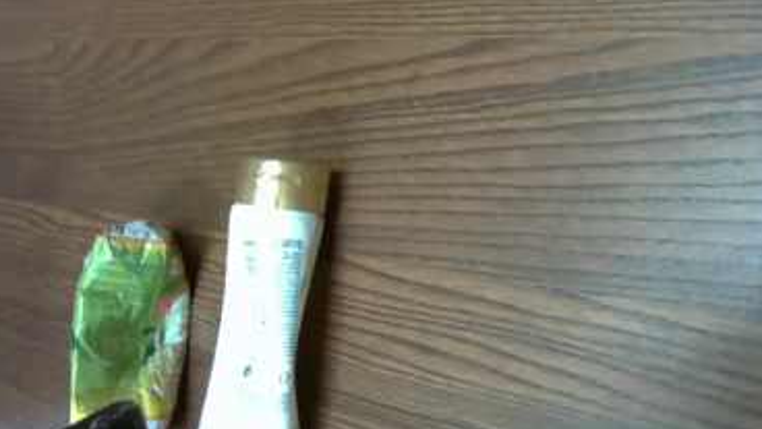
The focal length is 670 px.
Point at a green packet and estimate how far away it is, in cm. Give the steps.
Pixel: (133, 291)
Endpoints: (74, 325), (185, 338)
Span in pixels = sqrt((185 - 74)**2 + (338 - 325)**2) = 112 px
True span ~ 6.2 cm
Depth = focal length * true span / span in pixels = 670 * 6.2 / 112 = 37.1 cm
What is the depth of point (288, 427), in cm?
33.6
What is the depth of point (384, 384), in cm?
35.0
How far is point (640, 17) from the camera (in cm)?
31.1
